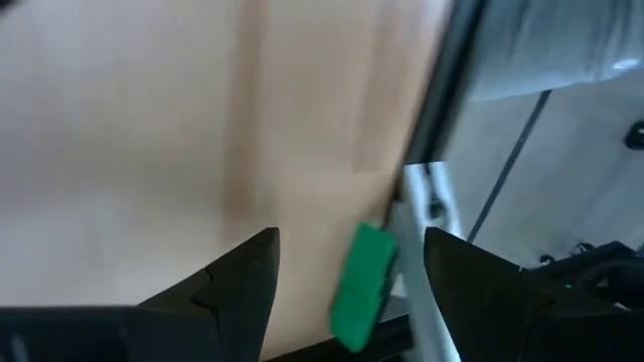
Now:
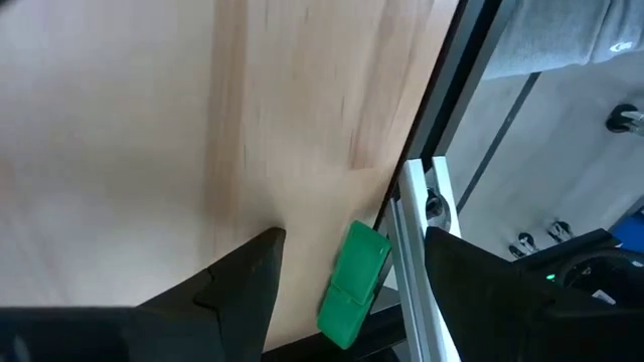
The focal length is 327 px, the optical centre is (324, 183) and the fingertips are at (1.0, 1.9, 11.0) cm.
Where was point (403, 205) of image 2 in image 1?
[405, 208]
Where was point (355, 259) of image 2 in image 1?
[362, 260]
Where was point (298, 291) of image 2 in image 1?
[307, 291]
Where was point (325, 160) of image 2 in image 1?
[332, 164]
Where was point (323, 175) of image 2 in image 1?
[330, 178]
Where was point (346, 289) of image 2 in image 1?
[355, 289]
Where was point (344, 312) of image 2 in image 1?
[354, 312]
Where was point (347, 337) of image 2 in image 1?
[358, 340]
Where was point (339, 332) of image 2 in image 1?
[350, 335]
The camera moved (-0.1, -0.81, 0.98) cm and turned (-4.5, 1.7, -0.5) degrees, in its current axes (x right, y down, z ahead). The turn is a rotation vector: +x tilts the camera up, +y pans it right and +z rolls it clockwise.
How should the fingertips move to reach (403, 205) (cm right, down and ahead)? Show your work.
In image 1: (405, 208)
Lens distortion: small
With the camera's turn undone = (405, 208) rotated by (4.5, -1.7, 0.5) degrees = (394, 183)
Parallax in y = 183 - 205 = -22 px
Pixels from centre = 183 - 183 = 0 px
Depth = (focal length * move down - pixels from centre * move ahead) / parallax = (327 * (-0.81) - 0 * 0.98) / (-22) = (-264.87 - 0) / (-22) = -264.87 / (-22) = 12.0 cm
Right of the camera = (x - centre x) * depth / focal length = (403 - 324) * 12.0 / 327 = 2.9 cm
Down from the camera = (y - centre y) * depth / focal length = (205 - 183) * 12.0 / 327 = 0.8 cm
From the fingertips = (right, down, depth) - fingertips = (2.9, 0.8, 12.0) - (1.0, 1.9, 11.0) = (1.9, -1.1, 1.0) cm
Is that point where the fingertips would close? maybe
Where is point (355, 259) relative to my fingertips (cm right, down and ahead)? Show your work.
In image 1: (362, 260)
Lens distortion: small
With the camera's turn undone = (362, 260) rotated by (4.5, -1.7, 0.5) degrees = (351, 233)
Parallax in y = 233 - 259 = -26 px
Pixels from centre = 233 - 183 = 50 px
Depth = (focal length * move down - pixels from centre * move ahead) / parallax = (327 * (-0.81) - 50 * 0.98) / (-26) = (-264.87 - 49) / (-26) = -313.87 / (-26) = 12.1 cm
Right of the camera = (x - centre x) * depth / focal length = (355 - 324) * 12.1 / 327 = 1.1 cm
Down from the camera = (y - centre y) * depth / focal length = (259 - 183) * 12.1 / 327 = 2.8 cm
From the fingertips = (right, down, depth) - fingertips = (1.1, 2.8, 12.1) - (1.0, 1.9, 11.0) = (0.1, 0.9, 1.1) cm
Is that point where the fingertips would close? maybe
